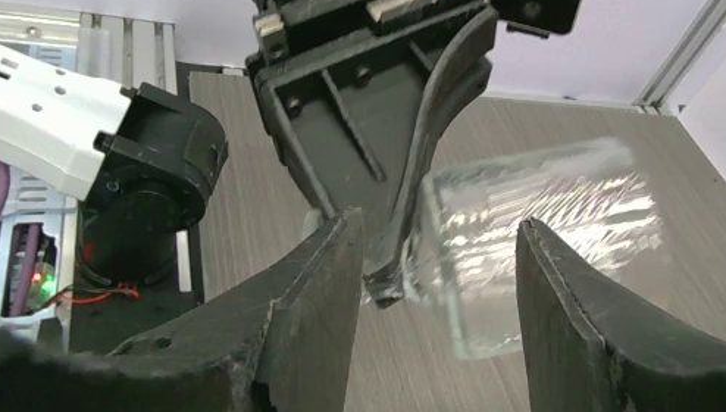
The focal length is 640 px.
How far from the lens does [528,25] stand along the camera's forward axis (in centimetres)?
29.4

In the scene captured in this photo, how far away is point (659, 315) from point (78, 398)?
0.234 ft

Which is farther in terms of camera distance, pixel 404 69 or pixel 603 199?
pixel 404 69

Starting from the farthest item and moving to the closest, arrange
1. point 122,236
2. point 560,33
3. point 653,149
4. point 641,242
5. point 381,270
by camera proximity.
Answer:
point 653,149, point 122,236, point 560,33, point 381,270, point 641,242

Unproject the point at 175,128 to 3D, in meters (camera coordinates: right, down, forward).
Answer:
(-0.118, -0.050, 0.422)

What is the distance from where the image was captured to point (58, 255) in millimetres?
506

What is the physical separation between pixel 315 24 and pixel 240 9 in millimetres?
516

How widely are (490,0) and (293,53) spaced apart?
10.0cm

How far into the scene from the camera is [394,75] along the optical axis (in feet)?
0.829

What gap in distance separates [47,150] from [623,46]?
778 mm

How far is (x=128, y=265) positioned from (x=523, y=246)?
389 millimetres

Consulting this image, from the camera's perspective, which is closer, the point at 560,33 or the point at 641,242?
the point at 641,242

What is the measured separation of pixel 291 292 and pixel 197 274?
0.444 m

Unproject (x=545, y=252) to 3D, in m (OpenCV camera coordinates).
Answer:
(0.033, 0.008, 0.112)

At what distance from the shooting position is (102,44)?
66.4 centimetres

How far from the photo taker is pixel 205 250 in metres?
0.543

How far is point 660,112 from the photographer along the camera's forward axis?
3.141 ft

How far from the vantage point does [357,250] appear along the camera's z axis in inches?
5.70

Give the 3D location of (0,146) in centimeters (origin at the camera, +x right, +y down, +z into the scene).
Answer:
(-20.8, -3.6, 39.5)

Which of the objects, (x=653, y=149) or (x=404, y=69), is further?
(x=653, y=149)

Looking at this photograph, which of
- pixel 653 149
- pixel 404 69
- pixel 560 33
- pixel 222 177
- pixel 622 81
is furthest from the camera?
pixel 622 81

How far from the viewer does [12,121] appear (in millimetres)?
383

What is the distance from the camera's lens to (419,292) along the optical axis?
0.222 metres
